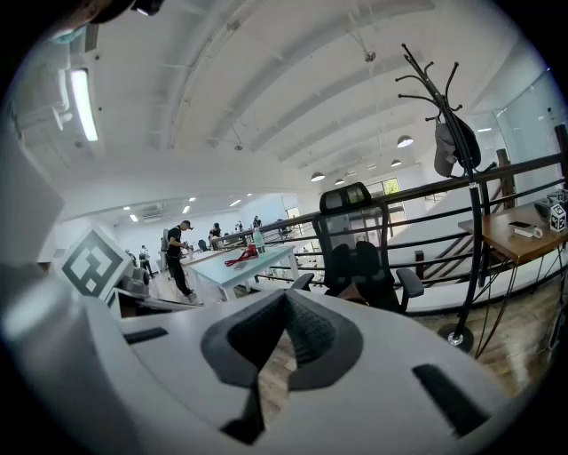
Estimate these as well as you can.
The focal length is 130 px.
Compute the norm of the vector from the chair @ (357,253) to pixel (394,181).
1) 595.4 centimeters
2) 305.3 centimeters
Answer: 1
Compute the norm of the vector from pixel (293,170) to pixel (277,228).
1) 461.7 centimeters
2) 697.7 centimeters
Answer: 1
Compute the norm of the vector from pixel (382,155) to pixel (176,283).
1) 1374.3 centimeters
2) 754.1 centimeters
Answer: 2
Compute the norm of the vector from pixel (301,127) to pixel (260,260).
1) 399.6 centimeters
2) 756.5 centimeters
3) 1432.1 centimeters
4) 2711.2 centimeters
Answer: 1
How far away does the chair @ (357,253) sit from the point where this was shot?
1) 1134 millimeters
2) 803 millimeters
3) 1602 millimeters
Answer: 2
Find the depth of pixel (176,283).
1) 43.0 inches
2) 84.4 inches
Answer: 2
